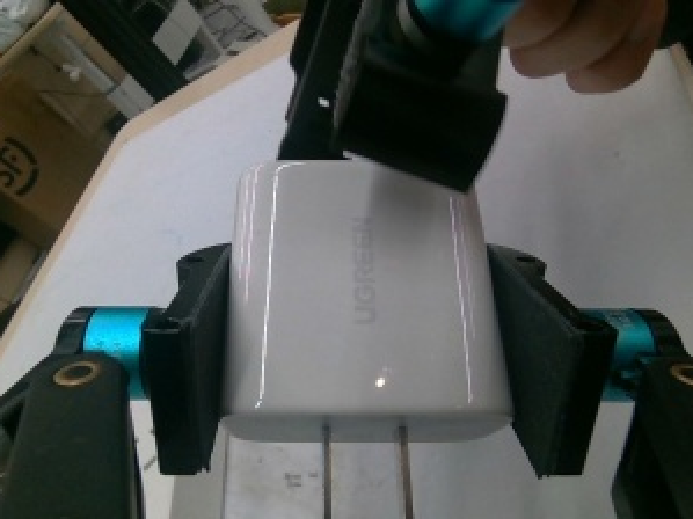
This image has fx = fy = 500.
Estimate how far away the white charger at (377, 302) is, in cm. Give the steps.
Actual size ≈ 4.7 cm
Endpoints: (230, 302), (492, 302)
Size in the image = 492 - 230 = 262 px
Depth = focal length · actual size / size in the image = 500 · 4.7 / 262 = 9.0 cm
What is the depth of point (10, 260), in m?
2.510
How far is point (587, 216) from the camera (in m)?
0.193
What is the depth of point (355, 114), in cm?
8.9
